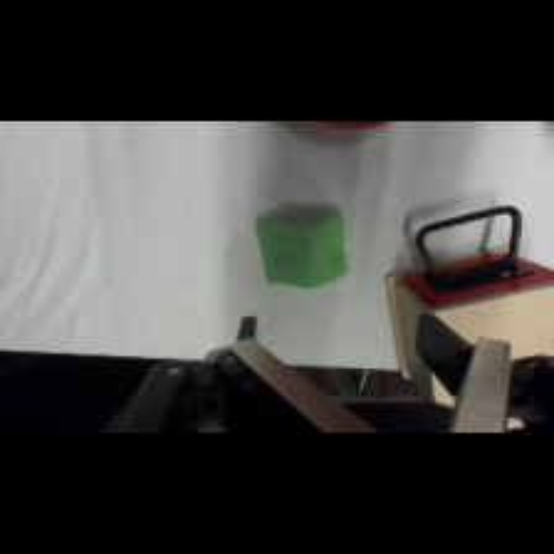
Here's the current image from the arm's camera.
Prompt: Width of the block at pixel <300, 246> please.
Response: I'd say 9.3 cm.

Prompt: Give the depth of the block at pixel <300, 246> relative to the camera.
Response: 31.8 cm.

